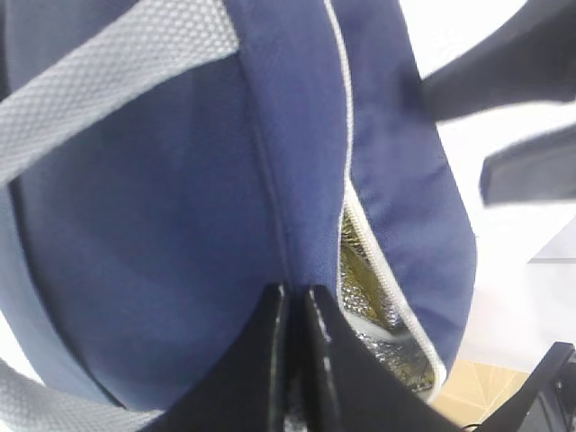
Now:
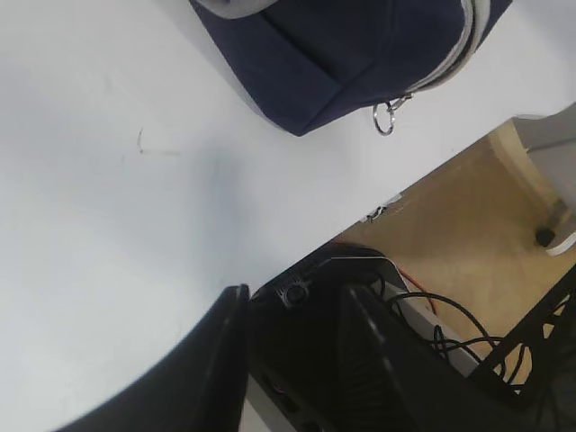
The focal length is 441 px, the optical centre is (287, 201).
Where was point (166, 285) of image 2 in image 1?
out of view
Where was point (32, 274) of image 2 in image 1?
out of view
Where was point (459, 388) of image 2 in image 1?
on the gripper
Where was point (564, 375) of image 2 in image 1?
out of view
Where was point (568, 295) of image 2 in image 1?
out of view
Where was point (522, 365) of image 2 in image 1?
out of view
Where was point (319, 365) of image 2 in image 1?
out of view
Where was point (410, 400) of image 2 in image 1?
on the gripper
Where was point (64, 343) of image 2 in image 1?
out of view
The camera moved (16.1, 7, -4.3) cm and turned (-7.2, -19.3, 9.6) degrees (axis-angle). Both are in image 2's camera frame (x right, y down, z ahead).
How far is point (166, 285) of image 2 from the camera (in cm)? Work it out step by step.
In image 1: out of view, so can't triangulate
Estimated depth ≈ 34.2 cm
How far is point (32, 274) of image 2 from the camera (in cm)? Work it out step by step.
In image 1: out of view, so can't triangulate
Estimated depth ≈ 31.7 cm
